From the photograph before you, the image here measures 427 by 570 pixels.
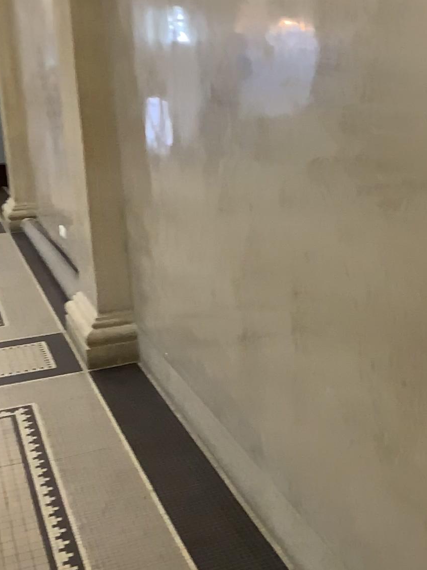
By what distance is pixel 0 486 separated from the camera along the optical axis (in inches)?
125

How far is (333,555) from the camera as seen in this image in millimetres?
2244

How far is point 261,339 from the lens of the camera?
2517 millimetres

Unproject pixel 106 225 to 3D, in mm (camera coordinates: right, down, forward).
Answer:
(-559, -312, 4255)

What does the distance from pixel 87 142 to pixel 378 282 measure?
2764 mm

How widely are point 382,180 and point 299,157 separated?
1.35ft

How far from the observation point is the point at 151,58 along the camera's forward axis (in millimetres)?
3243

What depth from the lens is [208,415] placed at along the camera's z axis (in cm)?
325

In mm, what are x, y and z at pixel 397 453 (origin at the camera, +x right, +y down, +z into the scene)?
(414, 376, 1807)

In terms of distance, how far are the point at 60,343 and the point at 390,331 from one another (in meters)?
3.22

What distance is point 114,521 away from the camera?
2.87 m

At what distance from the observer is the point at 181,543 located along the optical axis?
2.70 meters

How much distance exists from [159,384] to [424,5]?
112 inches

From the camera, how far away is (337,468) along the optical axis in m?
2.13

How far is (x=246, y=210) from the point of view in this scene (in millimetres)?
2498

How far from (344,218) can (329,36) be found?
1.39 ft

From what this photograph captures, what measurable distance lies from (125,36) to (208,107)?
1.24m

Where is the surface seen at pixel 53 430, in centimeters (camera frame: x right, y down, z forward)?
(-70, 64, 364)
